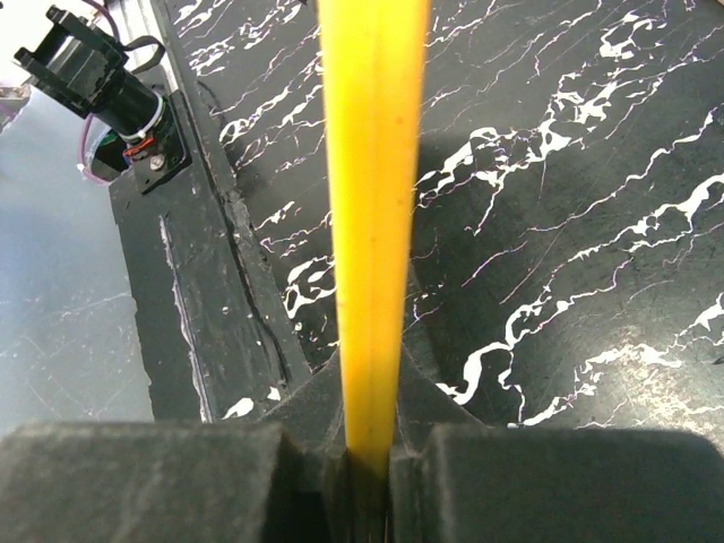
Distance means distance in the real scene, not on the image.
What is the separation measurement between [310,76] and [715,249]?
380 mm

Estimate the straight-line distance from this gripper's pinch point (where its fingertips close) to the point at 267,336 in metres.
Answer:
0.27

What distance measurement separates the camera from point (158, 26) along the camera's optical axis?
26.09 inches

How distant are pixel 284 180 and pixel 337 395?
38.4 centimetres

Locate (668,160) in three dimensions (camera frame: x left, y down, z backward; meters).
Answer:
(-0.197, -0.072, -0.307)

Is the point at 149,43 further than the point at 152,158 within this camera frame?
Yes

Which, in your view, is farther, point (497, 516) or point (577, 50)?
point (577, 50)

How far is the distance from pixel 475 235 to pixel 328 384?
26.9cm

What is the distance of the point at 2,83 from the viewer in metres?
0.78

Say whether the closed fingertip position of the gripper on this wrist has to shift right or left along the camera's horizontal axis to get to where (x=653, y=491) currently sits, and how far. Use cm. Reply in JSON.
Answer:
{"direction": "right", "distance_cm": 2.2}

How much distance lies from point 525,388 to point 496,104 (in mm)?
220

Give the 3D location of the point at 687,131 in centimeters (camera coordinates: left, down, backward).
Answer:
(-21.0, -9.0, -30.8)

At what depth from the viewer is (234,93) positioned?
537 mm

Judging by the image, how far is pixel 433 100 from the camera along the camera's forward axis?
0.41 metres

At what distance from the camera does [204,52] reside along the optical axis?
0.59 m

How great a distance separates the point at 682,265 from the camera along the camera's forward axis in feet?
0.93

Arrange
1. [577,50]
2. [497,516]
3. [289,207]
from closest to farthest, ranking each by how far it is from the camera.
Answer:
[497,516]
[577,50]
[289,207]

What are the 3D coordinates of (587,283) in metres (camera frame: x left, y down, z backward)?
(-0.142, 0.007, -0.304)

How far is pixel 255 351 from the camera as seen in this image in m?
0.40

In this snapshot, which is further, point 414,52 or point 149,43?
point 149,43

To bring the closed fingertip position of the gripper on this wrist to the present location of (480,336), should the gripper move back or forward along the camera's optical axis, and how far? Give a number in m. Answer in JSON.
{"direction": "forward", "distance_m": 0.173}

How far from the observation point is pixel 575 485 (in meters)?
0.03

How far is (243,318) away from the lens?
0.42 meters

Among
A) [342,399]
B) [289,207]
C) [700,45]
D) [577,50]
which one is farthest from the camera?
[289,207]

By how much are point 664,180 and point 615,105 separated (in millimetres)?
68

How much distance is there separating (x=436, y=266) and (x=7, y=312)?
52.7 cm

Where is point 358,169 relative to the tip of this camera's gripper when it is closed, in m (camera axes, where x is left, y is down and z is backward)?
(-0.003, -0.030, 0.097)
